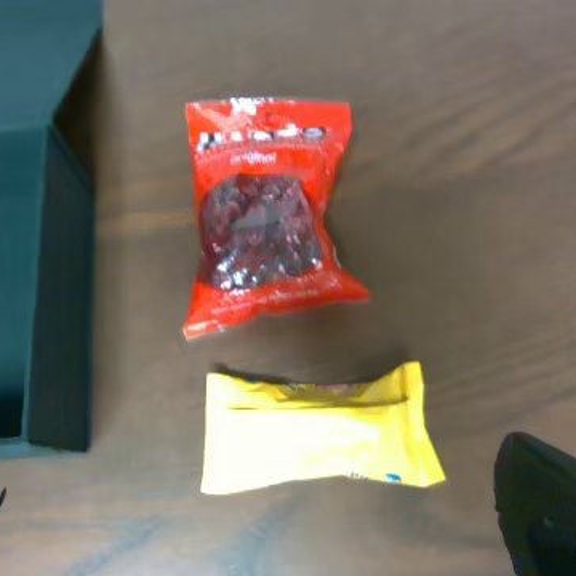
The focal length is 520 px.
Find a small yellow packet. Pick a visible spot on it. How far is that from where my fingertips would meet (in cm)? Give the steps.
Where the fingertips would meet: pixel (234, 476), depth ≈ 9.5 cm
Small yellow packet: pixel (288, 431), depth ≈ 28.0 cm
Forward = object depth - fingertip depth = 28.0 - 9.5 = 18.5 cm
Right of the fingertips ≈ 2.9 cm
Down from the fingertips ≈ 4.4 cm
Straight-line distance = √(forward² + right² + down²) = √(18.5² + 2.9² + 4.4²) = 19.2 cm
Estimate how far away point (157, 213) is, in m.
0.364
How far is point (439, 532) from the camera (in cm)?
28.0
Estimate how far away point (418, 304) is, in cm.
32.6
